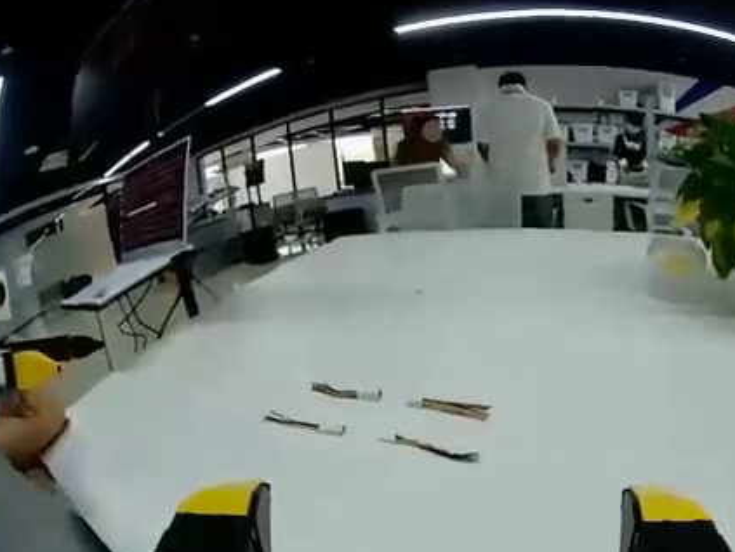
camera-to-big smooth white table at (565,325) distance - 0.443 metres
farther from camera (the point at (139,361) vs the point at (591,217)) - the point at (591,217)
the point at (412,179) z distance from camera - 2.265 metres
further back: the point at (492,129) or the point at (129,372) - the point at (492,129)
